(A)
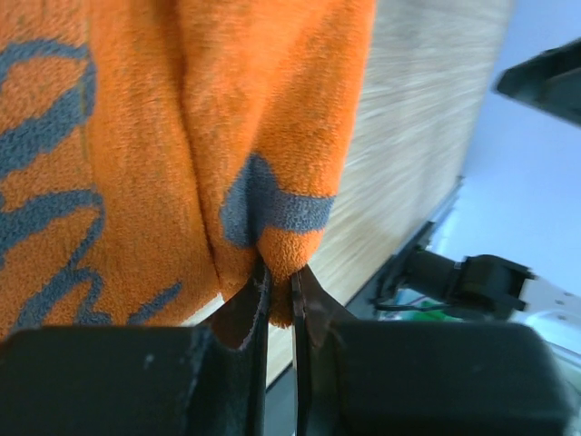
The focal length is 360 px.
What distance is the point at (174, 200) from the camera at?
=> 0.125 meters.
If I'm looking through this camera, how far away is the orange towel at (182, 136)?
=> 0.119 meters.
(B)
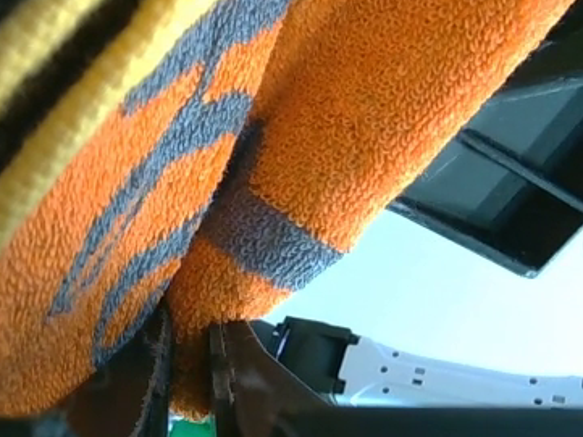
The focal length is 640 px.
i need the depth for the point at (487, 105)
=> 0.158 meters.
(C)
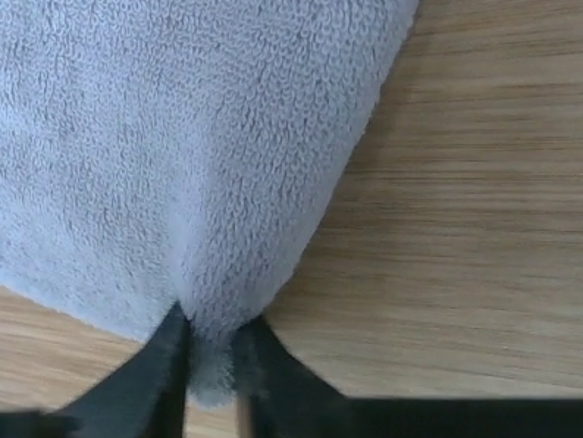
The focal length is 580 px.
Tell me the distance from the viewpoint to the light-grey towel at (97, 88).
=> 0.127 meters.
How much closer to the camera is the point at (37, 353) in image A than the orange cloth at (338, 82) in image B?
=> 0.087 meters.
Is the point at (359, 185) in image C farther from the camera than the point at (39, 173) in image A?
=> Yep.
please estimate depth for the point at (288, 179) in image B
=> 0.123 meters.
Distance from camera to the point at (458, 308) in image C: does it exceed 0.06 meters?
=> Yep.
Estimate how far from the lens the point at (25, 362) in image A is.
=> 0.031 meters.
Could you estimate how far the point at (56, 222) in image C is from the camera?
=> 0.143 meters.
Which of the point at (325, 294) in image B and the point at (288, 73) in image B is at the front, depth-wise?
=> The point at (288, 73) in image B.
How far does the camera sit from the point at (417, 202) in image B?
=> 0.169 meters.
